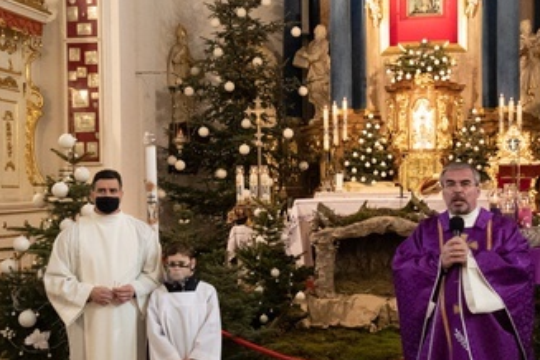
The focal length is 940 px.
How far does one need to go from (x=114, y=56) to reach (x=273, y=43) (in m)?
3.79

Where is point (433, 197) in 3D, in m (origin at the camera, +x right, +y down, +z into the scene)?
(2.27, 0.24, 13.06)

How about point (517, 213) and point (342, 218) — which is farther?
point (342, 218)

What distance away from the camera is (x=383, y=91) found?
16.3 meters

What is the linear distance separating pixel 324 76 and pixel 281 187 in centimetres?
214

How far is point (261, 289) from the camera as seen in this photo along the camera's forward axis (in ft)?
28.4

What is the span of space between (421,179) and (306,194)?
2.36 metres

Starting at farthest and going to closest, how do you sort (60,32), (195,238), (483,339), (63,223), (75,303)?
(60,32)
(195,238)
(63,223)
(75,303)
(483,339)

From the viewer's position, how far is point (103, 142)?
580 inches

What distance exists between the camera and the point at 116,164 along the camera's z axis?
1479 centimetres

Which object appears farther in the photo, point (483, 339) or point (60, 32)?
point (60, 32)

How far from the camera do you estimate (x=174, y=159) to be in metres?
16.0

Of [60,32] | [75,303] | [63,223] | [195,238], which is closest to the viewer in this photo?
[75,303]

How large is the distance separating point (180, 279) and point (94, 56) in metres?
9.83

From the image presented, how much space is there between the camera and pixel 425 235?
481 cm

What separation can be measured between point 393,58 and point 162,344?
11.5 metres

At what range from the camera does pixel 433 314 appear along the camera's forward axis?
15.3 feet

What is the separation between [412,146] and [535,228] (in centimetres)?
863

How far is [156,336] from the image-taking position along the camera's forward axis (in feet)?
17.8

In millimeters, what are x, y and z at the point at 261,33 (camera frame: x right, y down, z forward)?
(-138, -2517, 16305)

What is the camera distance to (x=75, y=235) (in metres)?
5.66

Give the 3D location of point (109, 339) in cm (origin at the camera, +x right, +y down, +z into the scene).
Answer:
(-93, 93, 552)

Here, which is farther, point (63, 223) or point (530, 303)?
point (63, 223)
